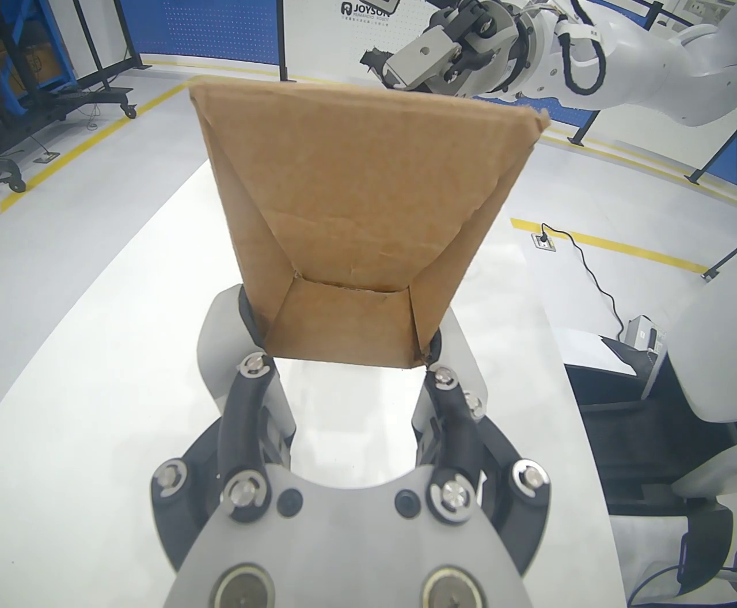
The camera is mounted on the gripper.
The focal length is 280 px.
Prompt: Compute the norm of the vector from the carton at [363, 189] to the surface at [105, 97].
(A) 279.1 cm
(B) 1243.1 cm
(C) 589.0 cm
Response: (A)

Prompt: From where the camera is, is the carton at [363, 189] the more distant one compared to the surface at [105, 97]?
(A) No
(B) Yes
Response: (A)

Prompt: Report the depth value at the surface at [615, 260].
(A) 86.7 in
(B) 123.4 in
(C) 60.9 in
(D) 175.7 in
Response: (C)

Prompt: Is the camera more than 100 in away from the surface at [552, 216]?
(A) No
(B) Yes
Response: (A)

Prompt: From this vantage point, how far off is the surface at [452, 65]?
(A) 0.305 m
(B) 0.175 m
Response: (B)

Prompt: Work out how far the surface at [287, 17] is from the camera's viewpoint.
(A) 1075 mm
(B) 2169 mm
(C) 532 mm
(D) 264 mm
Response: (B)

